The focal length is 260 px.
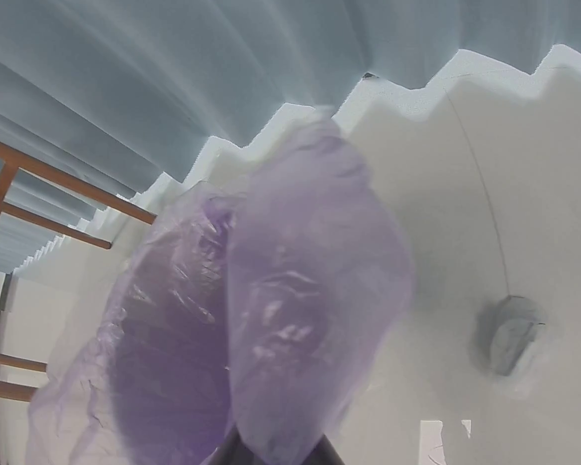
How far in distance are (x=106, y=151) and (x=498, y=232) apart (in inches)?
32.02

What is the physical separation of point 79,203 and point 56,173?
0.55 m

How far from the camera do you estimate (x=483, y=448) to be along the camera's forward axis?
0.629 feet

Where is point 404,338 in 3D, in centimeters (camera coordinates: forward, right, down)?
(29.8, 14.8, 13.1)

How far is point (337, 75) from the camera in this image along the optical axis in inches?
16.54

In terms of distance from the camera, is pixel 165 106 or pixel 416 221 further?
pixel 165 106

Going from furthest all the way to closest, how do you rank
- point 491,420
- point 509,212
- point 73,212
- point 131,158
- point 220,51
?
point 73,212 → point 131,158 → point 220,51 → point 509,212 → point 491,420

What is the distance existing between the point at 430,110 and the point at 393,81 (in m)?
0.08

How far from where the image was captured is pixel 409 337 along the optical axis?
0.29 meters

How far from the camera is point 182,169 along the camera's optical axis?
2.027 feet

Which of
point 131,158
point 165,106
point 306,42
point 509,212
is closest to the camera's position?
point 509,212

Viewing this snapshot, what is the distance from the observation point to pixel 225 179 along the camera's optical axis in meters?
0.60

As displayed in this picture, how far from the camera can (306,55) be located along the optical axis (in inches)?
14.15

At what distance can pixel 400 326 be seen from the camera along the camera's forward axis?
0.31m

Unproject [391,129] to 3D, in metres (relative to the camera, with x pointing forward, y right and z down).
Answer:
(0.431, 0.176, -0.183)

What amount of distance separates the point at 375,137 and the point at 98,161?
2.140 ft

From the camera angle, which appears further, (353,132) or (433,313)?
(353,132)

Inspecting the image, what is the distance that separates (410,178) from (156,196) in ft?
2.18

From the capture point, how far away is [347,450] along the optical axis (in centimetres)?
25.9

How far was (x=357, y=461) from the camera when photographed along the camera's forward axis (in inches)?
9.69

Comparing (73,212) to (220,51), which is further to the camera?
(73,212)

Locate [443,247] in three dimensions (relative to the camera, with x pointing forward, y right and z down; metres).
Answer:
(0.321, 0.207, 0.016)

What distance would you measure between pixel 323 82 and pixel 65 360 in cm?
110.2
